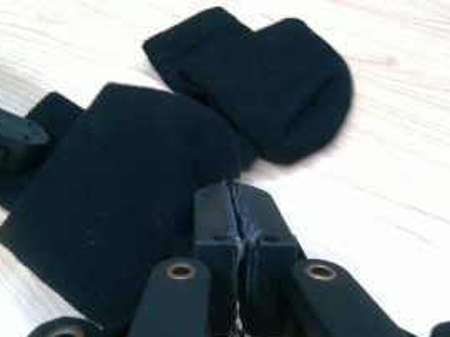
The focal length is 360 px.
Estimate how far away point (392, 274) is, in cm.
15.8
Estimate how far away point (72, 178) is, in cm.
14.2
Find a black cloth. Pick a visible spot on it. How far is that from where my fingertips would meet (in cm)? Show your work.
Where the fingertips would meet: at (222, 220), depth ≈ 11.2 cm
Black cloth: at (100, 216), depth ≈ 13.8 cm
Ahead = object depth - fingertip depth = 13.8 - 11.2 = 2.6 cm
Right of the fingertips ≈ -4.4 cm
Down from the fingertips ≈ 0.0 cm
Total distance = √(ahead² + right² + down²) = √(2.6² + (-4.4)² + 0.0²) = 5.1 cm
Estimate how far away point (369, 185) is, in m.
0.18
